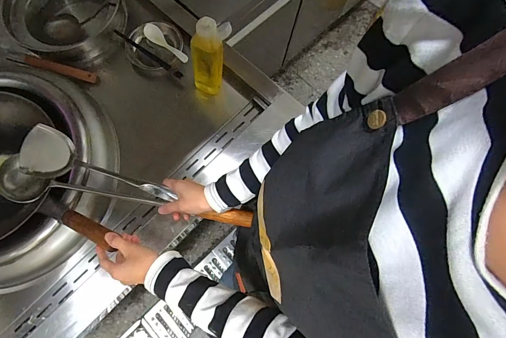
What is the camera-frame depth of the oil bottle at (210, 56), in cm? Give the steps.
Edge pixels: (213, 19), (200, 93)
True size parallel to the image plane ≈ 17.3 cm
Size in the image = √((213 - 200)² + (93 - 19)²) = 75 px
Focal length ≈ 310 px
Distance = focal length · true size / size in the image = 310 · 17.3 / 75 = 71.5 cm
